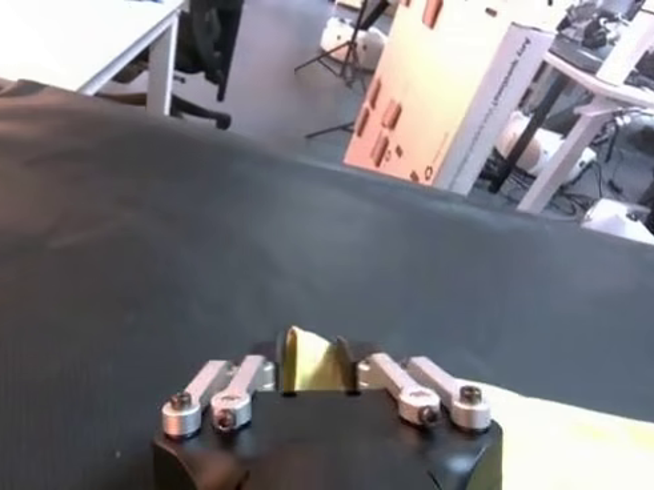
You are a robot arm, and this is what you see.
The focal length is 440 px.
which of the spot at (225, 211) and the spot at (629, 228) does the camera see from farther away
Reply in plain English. Comparing the spot at (629, 228) and the spot at (225, 211), the more distant object is the spot at (629, 228).
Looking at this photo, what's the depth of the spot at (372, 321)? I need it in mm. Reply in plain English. The z-distance from the camera to the spot at (372, 321) is 263 mm.
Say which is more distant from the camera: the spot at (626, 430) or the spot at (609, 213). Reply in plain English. From the camera's viewpoint, the farther of the spot at (626, 430) and the spot at (609, 213) is the spot at (609, 213).
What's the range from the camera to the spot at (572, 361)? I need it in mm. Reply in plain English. Seen from the camera, the spot at (572, 361) lies at a depth of 292 mm.
